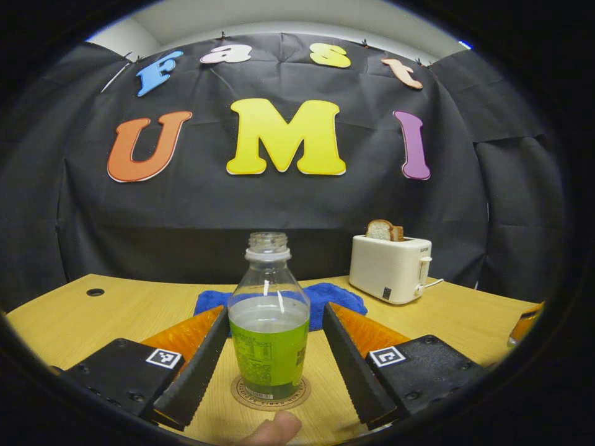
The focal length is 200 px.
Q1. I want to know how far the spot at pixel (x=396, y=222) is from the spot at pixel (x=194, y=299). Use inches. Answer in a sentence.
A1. I get 23.8 inches.

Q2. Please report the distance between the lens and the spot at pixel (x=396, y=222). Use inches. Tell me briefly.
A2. About 22.4 inches from the camera.

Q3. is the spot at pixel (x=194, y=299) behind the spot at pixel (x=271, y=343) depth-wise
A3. Yes

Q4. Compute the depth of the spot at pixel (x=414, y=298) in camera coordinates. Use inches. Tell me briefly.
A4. About 14.0 inches from the camera.

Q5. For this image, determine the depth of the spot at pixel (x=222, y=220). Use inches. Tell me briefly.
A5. 17.2 inches.

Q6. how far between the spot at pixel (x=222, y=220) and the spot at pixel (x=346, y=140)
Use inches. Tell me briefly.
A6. Roughly 16.4 inches in a straight line.

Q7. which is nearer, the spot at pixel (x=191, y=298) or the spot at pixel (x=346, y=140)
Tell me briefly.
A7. Going with the spot at pixel (x=191, y=298).

